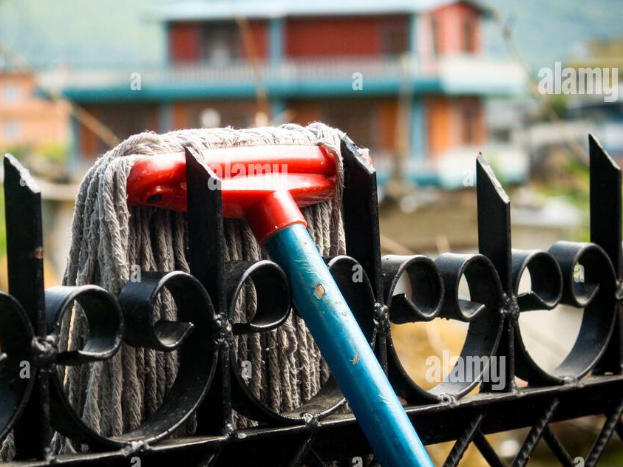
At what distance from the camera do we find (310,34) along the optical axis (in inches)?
1326

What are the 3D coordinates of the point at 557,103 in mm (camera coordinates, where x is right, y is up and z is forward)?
(10009, 5325, 40912)

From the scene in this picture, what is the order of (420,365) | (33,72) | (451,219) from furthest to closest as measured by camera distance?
(451,219) → (420,365) → (33,72)

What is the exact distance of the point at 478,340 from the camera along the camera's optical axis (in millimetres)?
1688

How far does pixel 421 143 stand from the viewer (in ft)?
104

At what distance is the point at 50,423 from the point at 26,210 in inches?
10.8

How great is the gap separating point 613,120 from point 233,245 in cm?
5253

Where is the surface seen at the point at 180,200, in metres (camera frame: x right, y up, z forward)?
(-0.19, 0.05, 1.42)

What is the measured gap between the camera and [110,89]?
31355 millimetres

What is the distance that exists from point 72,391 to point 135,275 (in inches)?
9.8

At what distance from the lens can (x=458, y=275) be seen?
1581mm

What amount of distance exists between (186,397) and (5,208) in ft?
1.17

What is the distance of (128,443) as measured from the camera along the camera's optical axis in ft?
4.20

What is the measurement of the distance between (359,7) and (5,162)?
33.2 metres

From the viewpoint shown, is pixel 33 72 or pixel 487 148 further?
pixel 487 148

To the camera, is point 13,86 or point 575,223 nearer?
point 575,223

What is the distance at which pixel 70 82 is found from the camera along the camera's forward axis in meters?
31.2

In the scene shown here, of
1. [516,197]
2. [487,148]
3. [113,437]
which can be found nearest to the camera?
[113,437]

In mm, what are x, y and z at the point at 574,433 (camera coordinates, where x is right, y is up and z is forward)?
(3158, -2404, 12181)

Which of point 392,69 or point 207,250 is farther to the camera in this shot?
point 392,69

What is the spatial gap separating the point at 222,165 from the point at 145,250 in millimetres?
167

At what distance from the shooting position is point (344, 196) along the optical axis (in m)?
1.58

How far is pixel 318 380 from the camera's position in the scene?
161cm
